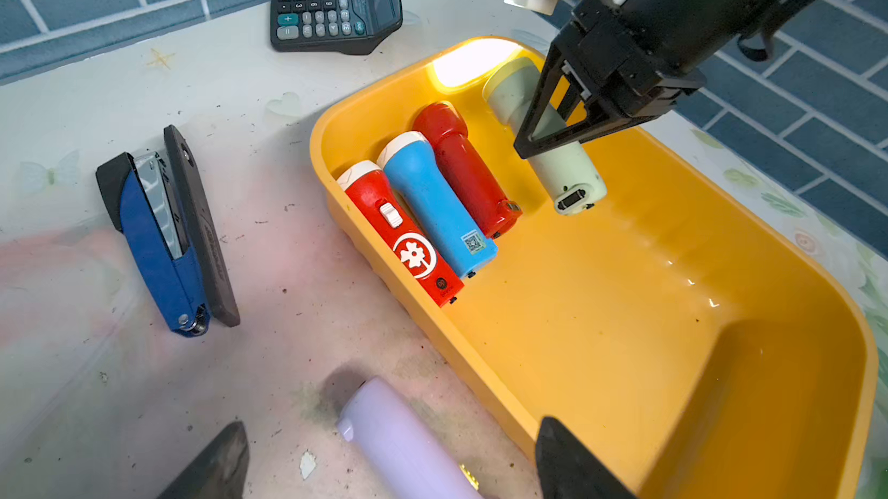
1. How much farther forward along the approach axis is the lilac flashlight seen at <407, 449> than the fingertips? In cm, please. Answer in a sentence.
The along-axis distance from the fingertips to the lilac flashlight seen at <407, 449> works out to 6.0 cm.
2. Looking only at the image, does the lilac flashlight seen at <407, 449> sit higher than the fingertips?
No.
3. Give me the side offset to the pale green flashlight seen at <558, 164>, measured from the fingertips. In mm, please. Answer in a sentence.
To be in line with the pale green flashlight seen at <558, 164>, the fingertips should slide 128 mm right.
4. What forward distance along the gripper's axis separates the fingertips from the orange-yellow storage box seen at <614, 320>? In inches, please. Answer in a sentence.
The approach depth from the fingertips to the orange-yellow storage box seen at <614, 320> is about 6.3 in.
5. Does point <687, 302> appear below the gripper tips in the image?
No.
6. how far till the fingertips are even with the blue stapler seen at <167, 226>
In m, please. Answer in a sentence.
Along the tool axis, the blue stapler seen at <167, 226> sits beyond the tool tip by 0.158 m.
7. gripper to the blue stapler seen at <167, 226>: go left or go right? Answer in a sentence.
To reach the blue stapler seen at <167, 226>, the hand has to go left.
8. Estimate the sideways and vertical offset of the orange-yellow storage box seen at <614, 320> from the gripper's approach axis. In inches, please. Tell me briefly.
Move the gripper 7.0 in right and 4.4 in down.
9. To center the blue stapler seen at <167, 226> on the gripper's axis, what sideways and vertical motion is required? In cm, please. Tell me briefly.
The gripper should go 15.4 cm left and 2.9 cm down.
